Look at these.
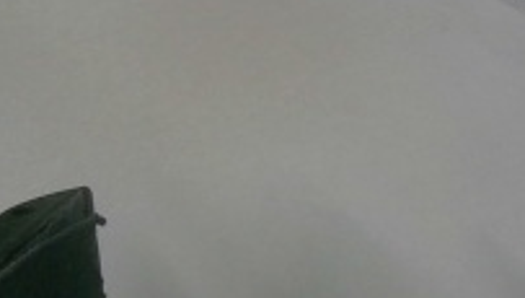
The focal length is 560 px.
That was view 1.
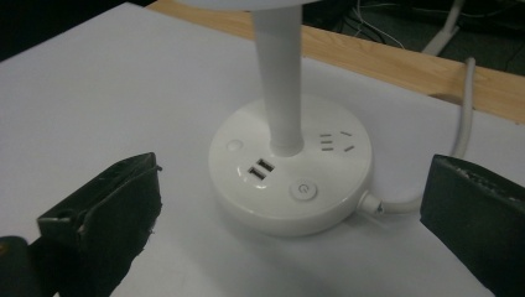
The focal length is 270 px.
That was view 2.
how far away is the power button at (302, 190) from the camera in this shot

16.6 cm

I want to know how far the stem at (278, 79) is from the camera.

14.1 cm

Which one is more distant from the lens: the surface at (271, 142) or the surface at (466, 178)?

the surface at (271, 142)

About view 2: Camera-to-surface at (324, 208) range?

15.9 cm

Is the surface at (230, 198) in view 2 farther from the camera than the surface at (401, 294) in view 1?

yes

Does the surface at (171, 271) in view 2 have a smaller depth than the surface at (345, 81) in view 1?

yes

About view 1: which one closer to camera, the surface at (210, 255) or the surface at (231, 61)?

the surface at (210, 255)

